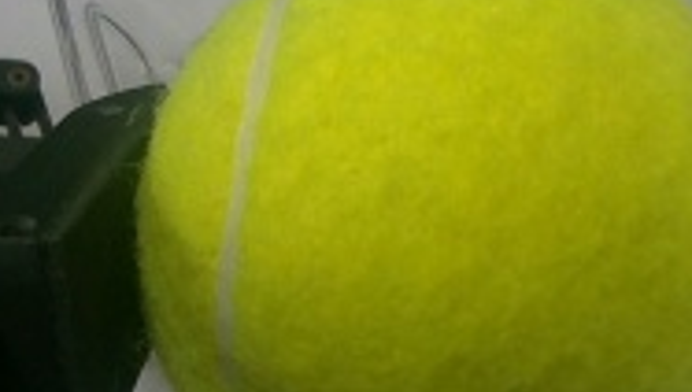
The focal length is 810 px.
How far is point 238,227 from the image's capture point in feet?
0.228

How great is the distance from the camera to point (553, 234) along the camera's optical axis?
0.065 m

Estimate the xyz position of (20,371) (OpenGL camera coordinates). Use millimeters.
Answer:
(-29, -16, -74)

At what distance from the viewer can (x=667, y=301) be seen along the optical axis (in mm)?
68

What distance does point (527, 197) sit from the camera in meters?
0.065

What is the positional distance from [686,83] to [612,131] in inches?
0.43

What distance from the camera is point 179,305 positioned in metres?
0.075

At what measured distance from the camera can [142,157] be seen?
0.291 feet

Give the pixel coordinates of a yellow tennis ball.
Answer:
(464,242)

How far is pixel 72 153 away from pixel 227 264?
26 mm

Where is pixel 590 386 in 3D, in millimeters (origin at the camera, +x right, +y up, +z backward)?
(20, -16, -67)

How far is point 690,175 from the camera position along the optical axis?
2.71 inches

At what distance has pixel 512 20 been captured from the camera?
6.9 centimetres
